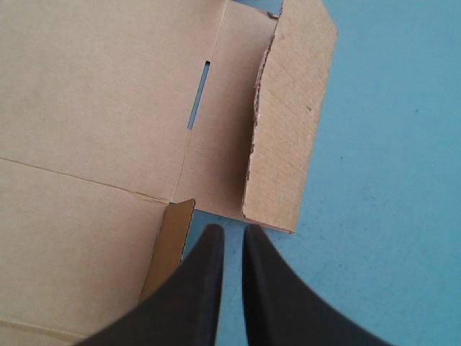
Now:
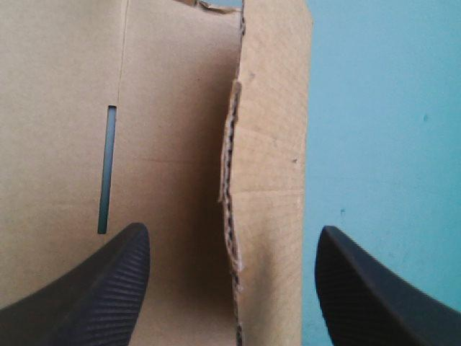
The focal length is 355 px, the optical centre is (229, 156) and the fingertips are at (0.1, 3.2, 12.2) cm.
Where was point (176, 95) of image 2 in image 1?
[244, 61]
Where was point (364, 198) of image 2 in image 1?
[359, 154]
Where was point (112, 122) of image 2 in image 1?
[206, 70]
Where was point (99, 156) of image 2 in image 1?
[196, 87]
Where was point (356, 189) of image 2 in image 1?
[355, 146]
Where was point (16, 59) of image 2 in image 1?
[164, 29]
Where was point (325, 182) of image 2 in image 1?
[332, 136]
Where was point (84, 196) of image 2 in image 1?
[184, 105]
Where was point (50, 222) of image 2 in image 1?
[164, 115]
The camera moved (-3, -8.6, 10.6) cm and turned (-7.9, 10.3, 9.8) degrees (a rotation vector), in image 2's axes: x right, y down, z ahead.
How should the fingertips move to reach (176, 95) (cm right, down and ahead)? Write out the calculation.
Match in image 1: (244, 61)
Lens distortion: small
Corrected for the turn = (244, 61) rotated by (7.9, -10.3, -9.8) degrees = (157, 9)
Disparity in y = 9 − 95 = -86 px
Pixels from centre = 9 − 156 = -147 px
Depth = (focal length × move down − pixels from centre × move ahead) ÷ disparity = (355 × (-8.6) − (-147) × 10.6) ÷ (-86) = (-3053 − (-1558.2)) ÷ (-86) = -1494.8 ÷ (-86) = 17.4 cm
Right of the camera = (x − centre x) × depth ÷ focal length = (176 − 229) × 17.4 ÷ 355 = -2.6 cm
Down from the camera = (y − centre y) × depth ÷ focal length = (95 − 156) × 17.4 ÷ 355 = -3.0 cm
From the fingertips = (right, down, depth) − fingertips = (-2.6, -3.0, 17.4) − (0.1, 3.2, 12.2) = (-2.7, -6.2, 5.2) cm
If I closed now, would that point be between the fingertips? no
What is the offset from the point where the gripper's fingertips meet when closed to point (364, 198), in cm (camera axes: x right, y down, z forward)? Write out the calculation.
Match in image 1: (359, 154)
Lens distortion: small
Corrected for the turn = (359, 154) rotated by (7.9, -10.3, -9.8) degrees = (286, 90)
Disparity in y = 90 − 198 = -108 px
Pixels from centre = 90 − 156 = -66 px
Depth = (focal length × move down − pixels from centre × move ahead) ÷ disparity = (355 × (-8.6) − (-66) × 10.6) ÷ (-108) = (-3053 − (-699.6)) ÷ (-108) = -2353.4 ÷ (-108) = 21.8 cm
Right of the camera = (x − centre x) × depth ÷ focal length = (364 − 229) × 21.8 ÷ 355 = 8.3 cm
Down from the camera = (y − centre y) × depth ÷ focal length = (198 − 156) × 21.8 ÷ 355 = 2.6 cm
From the fingertips = (right, down, depth) − fingertips = (8.3, 2.6, 21.8) − (0.1, 3.2, 12.2) = (8.2, -0.6, 9.6) cm
If I closed now, would that point be between the fingertips? no
